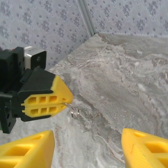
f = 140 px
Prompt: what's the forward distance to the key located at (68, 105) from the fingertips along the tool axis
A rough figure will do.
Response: The key located at (68, 105) is 0.09 metres ahead.

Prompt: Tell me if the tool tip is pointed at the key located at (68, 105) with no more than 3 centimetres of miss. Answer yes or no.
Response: No

